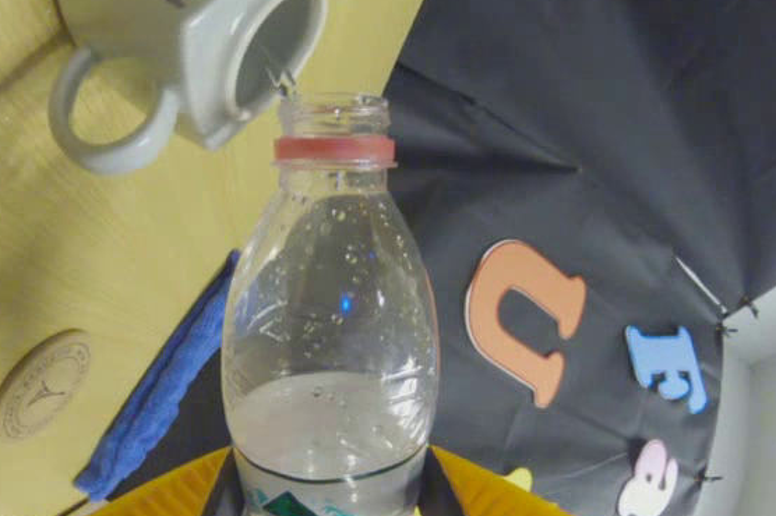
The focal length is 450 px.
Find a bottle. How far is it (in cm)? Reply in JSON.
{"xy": [327, 360], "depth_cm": 10.0}
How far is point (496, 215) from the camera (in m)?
0.914
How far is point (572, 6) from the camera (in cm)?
77.4
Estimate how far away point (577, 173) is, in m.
1.084
